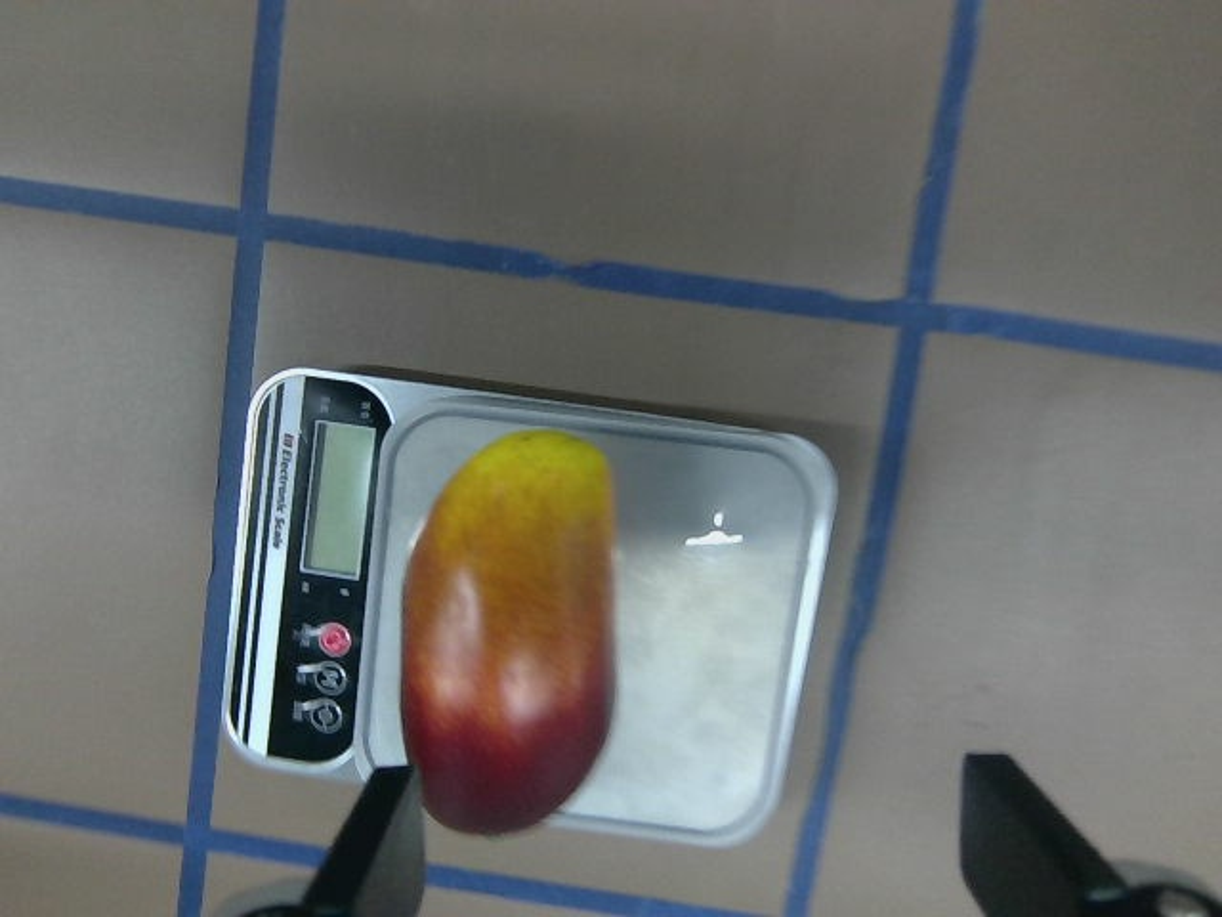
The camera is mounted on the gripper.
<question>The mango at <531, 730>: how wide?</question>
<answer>5.9 centimeters.</answer>
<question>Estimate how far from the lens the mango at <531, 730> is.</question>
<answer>24.4 centimeters.</answer>
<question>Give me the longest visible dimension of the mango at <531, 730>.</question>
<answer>11.5 centimeters.</answer>
